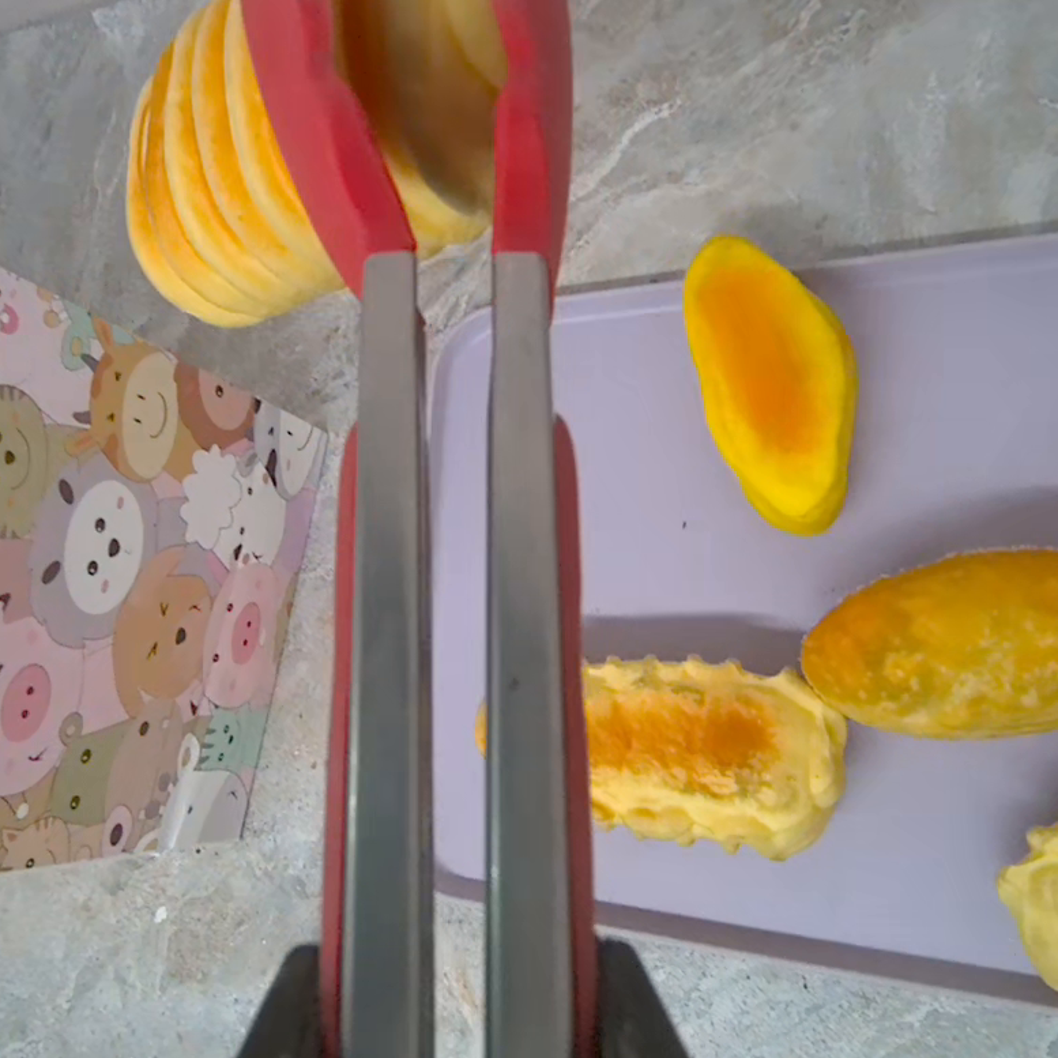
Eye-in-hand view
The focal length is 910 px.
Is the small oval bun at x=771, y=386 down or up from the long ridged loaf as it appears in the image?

down

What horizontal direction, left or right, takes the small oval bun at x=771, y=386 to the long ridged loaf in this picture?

left

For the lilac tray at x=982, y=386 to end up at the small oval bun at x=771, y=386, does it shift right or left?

left

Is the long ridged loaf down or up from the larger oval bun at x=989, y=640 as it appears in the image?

up

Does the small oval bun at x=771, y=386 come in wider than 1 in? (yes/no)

yes

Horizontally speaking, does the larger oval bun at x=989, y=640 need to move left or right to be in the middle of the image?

left

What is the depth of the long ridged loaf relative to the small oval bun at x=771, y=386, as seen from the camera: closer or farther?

closer

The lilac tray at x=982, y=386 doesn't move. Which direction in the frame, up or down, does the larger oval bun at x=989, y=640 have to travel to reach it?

up

